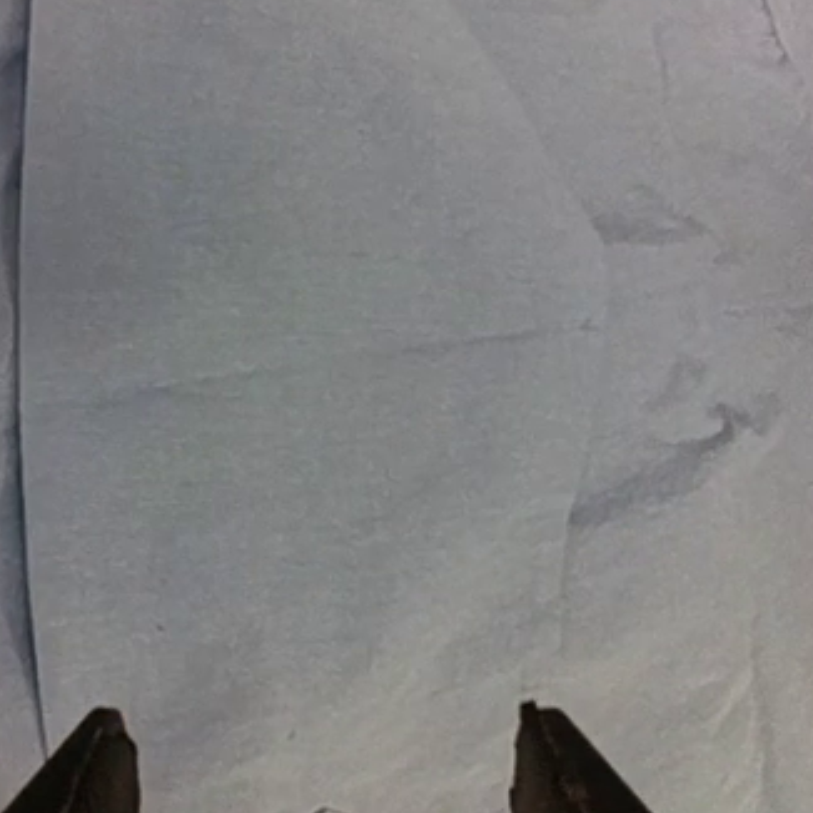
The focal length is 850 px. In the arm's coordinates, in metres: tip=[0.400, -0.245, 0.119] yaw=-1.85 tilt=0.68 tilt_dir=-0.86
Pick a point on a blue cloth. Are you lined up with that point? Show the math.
Blue cloth: at (350, 118)
Spot straight below the gripper: (142, 584)
Error right in the image ≈ 0.051 m
Error up in the image ≈ 0.117 m
Image right, in the arm's axes = (cos(yaw), sin(yaw)) = (cos(-1.85), sin(-1.85)) = (-0.276, -0.961)
Image up, in the arm's axes = (-sin(yaw), cos(yaw)) = (0.961, -0.276)
Move = error right * image right + error up * image up = 0.051 * (-0.276, -0.961) + 0.117 * (0.961, -0.276) = (0.098, -0.081) m
New position = tip + move = (0.400, -0.245) + (0.098, -0.081) = (0.498, -0.326) m
Length of the move = sqrt(0.098^2 + (-0.081)^2) = 0.127 m
Lined up (within 0.02 m)? 0.127 >= 0.02, so no
